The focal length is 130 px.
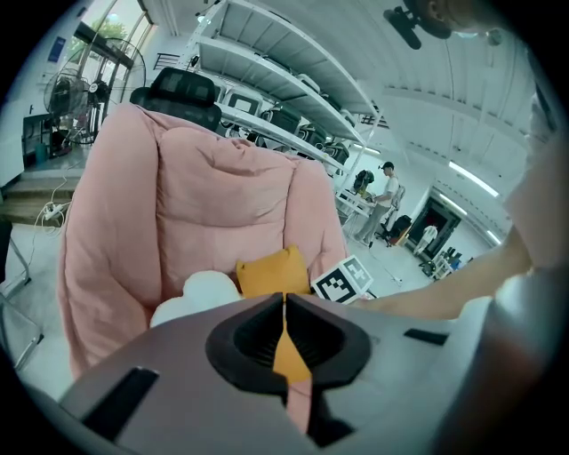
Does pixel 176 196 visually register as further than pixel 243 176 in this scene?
No

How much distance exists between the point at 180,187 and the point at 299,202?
1.080ft

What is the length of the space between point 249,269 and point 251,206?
0.16 metres

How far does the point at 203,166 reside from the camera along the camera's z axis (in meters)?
0.25

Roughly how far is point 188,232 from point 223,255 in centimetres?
10.6

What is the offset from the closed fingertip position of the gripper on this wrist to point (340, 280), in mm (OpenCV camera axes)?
(82, 34, 89)

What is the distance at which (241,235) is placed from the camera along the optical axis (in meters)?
0.36

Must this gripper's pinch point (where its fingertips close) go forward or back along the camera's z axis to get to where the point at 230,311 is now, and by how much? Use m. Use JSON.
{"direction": "back", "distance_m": 0.040}

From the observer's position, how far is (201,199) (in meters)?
0.26

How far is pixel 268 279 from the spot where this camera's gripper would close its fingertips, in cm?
20.5

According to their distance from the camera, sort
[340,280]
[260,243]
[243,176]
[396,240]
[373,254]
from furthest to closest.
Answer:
[396,240] → [373,254] → [260,243] → [243,176] → [340,280]

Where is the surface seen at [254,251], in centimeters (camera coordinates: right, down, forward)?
(-8.4, 7.3, 37.8)

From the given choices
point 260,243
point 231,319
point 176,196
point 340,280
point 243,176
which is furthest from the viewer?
point 260,243

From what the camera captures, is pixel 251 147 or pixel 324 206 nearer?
pixel 251 147

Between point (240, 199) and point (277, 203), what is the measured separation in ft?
0.40

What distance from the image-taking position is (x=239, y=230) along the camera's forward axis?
365mm

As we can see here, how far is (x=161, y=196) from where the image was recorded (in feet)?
0.72

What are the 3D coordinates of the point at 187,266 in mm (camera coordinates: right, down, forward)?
(-220, 90, 262)

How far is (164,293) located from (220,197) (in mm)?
255

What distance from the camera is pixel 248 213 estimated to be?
13.82 inches

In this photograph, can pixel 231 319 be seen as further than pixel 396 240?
No

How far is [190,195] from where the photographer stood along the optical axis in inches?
9.79

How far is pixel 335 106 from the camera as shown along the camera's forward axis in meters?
1.13

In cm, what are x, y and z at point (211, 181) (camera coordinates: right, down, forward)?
(-15.9, -9.8, 26.5)

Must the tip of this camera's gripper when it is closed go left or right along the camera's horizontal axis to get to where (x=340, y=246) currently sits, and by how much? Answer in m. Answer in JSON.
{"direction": "right", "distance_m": 0.177}

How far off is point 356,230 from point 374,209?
3.088ft

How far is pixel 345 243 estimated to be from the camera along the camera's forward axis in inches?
16.94
